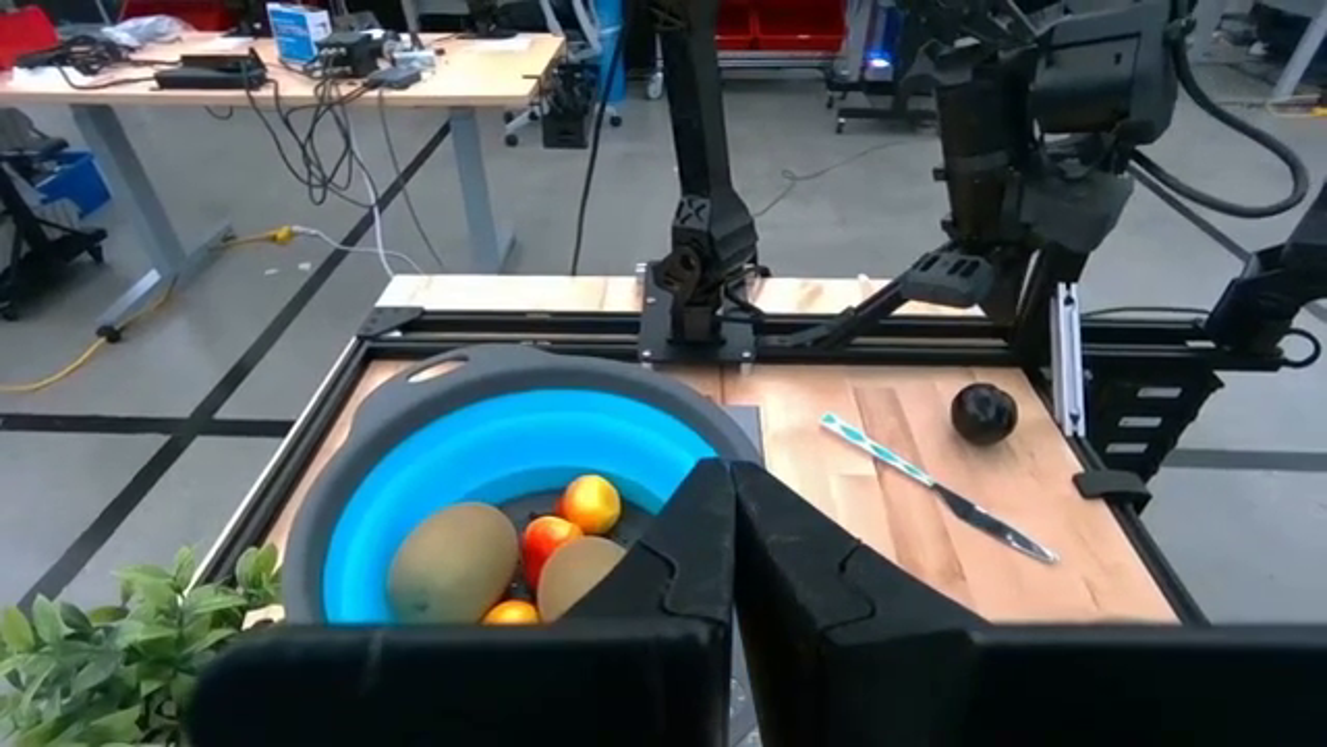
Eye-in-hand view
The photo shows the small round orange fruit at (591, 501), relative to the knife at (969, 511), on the left.
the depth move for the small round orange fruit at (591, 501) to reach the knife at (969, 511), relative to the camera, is farther
